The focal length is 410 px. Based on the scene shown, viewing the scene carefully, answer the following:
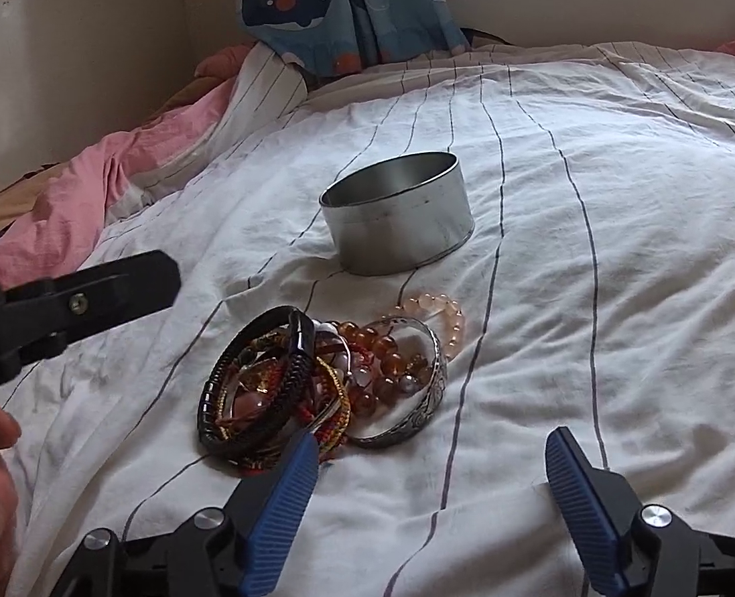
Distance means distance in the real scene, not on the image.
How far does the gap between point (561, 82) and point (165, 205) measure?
0.689 metres

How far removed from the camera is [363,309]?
22.5 cm

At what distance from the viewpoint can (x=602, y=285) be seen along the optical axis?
179 mm

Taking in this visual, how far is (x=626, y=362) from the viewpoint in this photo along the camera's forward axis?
14.6 cm

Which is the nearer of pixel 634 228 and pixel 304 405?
pixel 304 405

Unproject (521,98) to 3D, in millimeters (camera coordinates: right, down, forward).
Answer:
(245, -346, 605)

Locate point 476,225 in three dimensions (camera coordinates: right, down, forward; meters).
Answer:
(0.072, -0.050, 0.267)

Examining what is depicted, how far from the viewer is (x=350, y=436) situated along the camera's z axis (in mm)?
161

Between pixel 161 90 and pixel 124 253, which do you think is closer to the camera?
pixel 124 253

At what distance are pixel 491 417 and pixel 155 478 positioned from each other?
144mm

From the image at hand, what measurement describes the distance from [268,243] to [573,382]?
0.247m

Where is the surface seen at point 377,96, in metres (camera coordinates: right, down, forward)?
(0.008, -0.421, 0.789)

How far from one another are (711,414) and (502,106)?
57.9cm

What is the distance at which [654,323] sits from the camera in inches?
6.13

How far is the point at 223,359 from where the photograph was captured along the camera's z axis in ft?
0.691

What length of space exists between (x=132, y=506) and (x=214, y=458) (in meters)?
0.045

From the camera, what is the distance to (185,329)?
0.795ft

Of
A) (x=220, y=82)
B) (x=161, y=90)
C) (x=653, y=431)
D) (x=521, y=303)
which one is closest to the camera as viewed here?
(x=653, y=431)

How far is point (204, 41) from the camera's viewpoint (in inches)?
43.36

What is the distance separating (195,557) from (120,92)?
1242mm

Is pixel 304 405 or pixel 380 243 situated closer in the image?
pixel 304 405

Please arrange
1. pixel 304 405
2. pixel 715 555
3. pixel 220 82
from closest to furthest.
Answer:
1. pixel 715 555
2. pixel 304 405
3. pixel 220 82

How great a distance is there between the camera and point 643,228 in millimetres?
198
